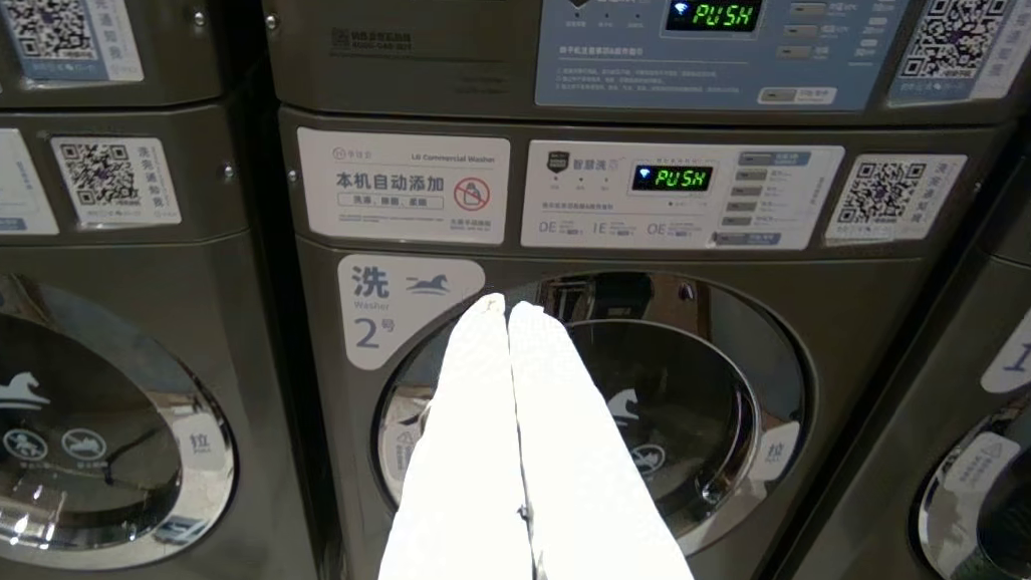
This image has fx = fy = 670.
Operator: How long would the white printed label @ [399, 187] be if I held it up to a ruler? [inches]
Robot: 7.4 inches end to end.
